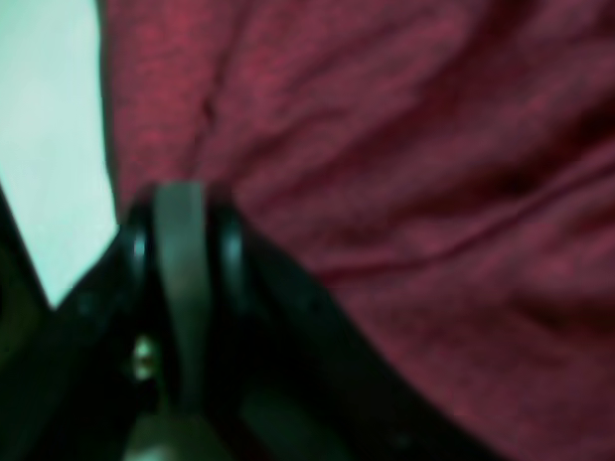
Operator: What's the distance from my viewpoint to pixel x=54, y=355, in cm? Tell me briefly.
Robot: About 6.6 cm.
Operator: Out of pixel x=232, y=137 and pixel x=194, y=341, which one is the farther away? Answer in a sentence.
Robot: Pixel x=232, y=137 is further away.
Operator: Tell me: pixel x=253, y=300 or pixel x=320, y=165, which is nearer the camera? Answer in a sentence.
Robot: Pixel x=253, y=300 is nearer the lens.
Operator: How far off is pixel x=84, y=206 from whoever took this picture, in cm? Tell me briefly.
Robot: Depth: 14.0 cm.
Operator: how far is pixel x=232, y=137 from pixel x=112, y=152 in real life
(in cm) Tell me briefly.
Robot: Best guess: 3.4 cm.
